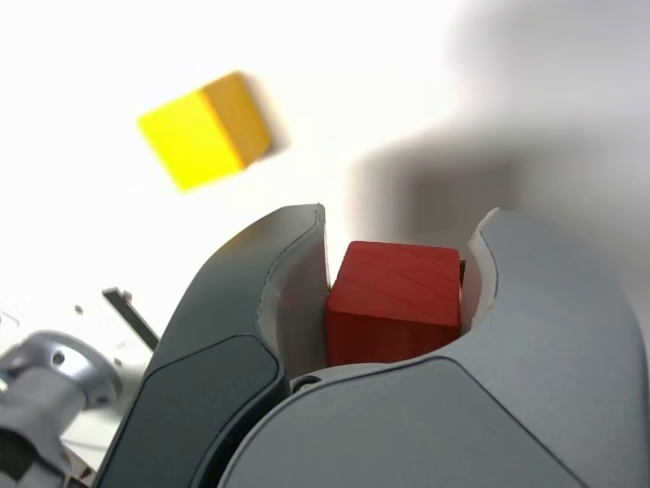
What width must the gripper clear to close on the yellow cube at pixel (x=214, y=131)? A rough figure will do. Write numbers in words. Four centimetres.
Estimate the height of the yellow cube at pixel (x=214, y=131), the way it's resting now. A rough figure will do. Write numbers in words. Four centimetres.
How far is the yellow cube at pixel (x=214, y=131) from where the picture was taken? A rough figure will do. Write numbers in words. Seventeen centimetres.
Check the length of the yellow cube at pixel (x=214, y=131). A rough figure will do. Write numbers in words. Five centimetres.
